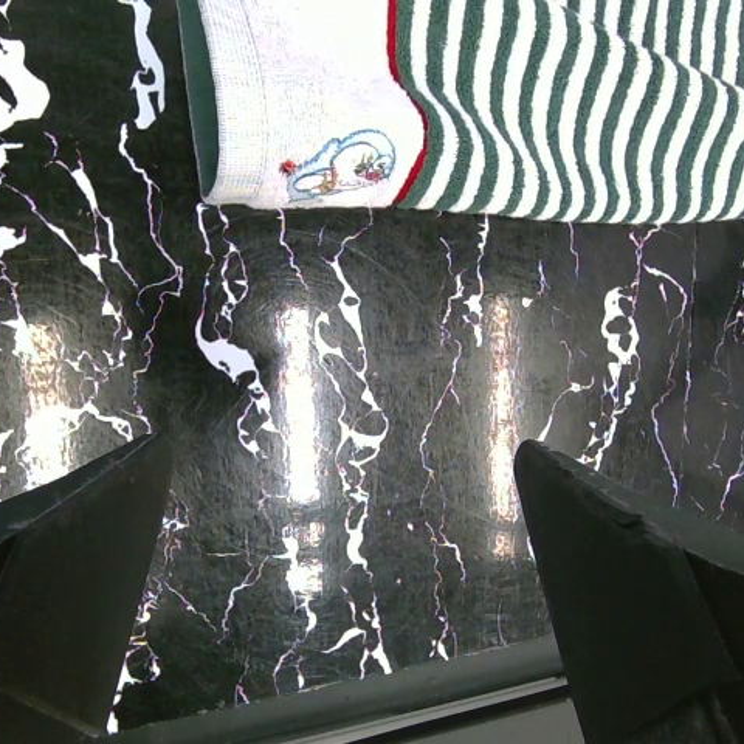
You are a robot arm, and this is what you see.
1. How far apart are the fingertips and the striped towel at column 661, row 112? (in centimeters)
25.9 cm
